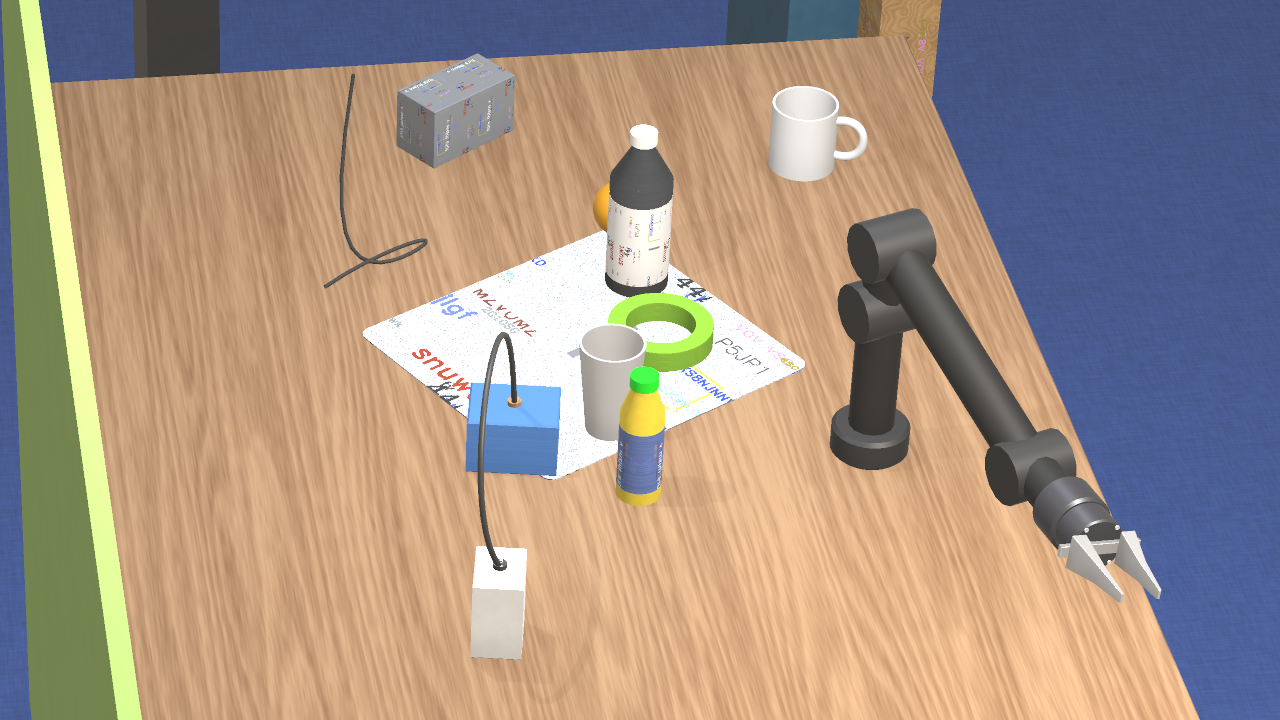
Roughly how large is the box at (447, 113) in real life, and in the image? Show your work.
True size ≈ 15.0 cm
Endpoints: (396, 138), (514, 82)
Apparent size = sqrt((514 - 396)^2 + (138 - 82)^2) = 131 px
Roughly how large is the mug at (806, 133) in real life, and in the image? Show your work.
True size ≈ 11.1 cm
Endpoints: (770, 131), (867, 138)
Apparent size = sqrt((867 - 770)^2 + (138 - 131)^2) = 97 px
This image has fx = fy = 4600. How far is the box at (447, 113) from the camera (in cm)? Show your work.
Distance from the camera = focal length * true size / apparent size = 4600 * 15.0 / 131 = 526.7 cm
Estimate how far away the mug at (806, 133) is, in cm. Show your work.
Distance from the camera = focal length * true size / apparent size = 4600 * 11.1 / 97 = 526.4 cm
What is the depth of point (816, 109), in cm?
528.3
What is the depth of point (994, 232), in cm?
688.9
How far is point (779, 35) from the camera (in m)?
6.687
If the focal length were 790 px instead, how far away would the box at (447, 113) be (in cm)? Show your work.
Distance from the camera = focal length * true size / apparent size = 790 * 15.0 / 131 = 90.5 cm
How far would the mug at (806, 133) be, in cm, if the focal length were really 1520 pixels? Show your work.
Distance from the camera = focal length * true size / apparent size = 1520 * 11.1 / 97 = 173.9 cm
